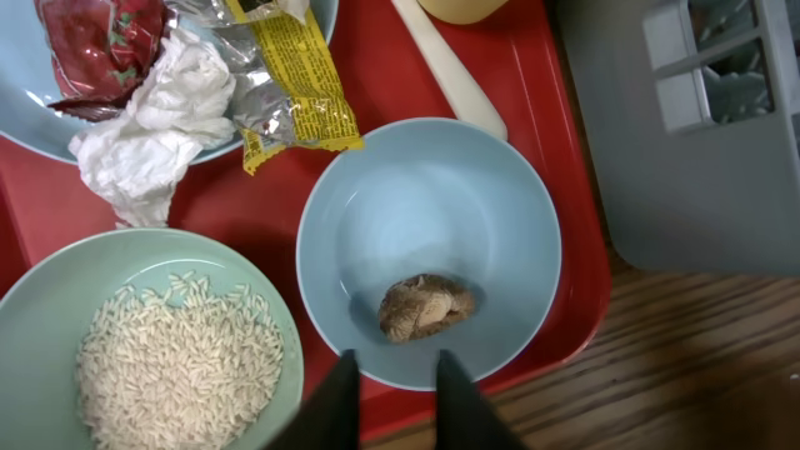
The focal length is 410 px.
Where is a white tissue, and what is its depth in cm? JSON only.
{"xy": [134, 151], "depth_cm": 16.8}
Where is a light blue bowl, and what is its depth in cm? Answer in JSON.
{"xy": [429, 204], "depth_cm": 22.3}
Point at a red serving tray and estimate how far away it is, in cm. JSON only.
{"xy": [238, 208], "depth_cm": 20.8}
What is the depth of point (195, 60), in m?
0.180
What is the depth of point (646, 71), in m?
0.196
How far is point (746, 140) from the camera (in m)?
0.161
